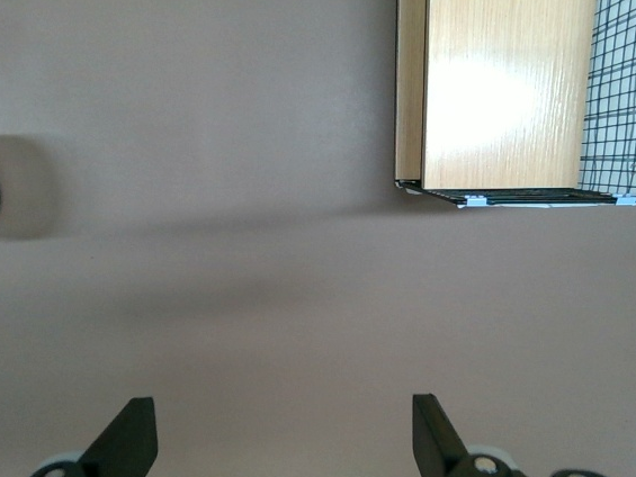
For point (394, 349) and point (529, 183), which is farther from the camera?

point (394, 349)

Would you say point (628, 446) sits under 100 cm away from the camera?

yes

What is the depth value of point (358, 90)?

56.5 cm

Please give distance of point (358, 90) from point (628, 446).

67.8 cm

